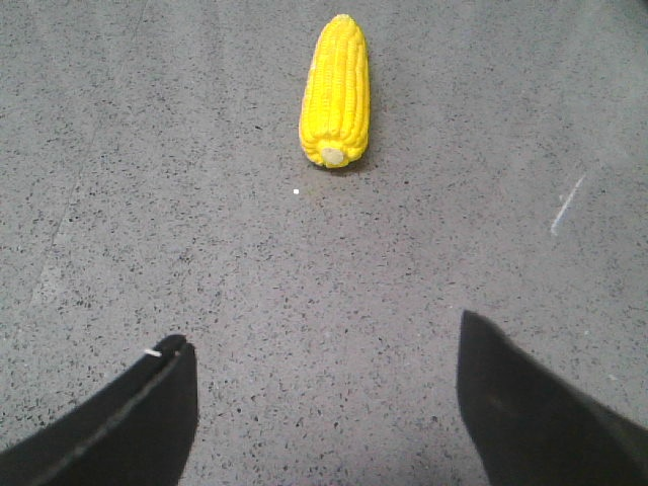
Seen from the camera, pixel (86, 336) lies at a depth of 28.8 cm.
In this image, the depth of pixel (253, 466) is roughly 25.1 cm.
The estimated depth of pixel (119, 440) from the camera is 7.7 cm.
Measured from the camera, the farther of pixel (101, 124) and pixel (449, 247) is pixel (101, 124).
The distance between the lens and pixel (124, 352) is 28.3 cm.
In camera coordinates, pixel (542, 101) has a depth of 43.8 cm.
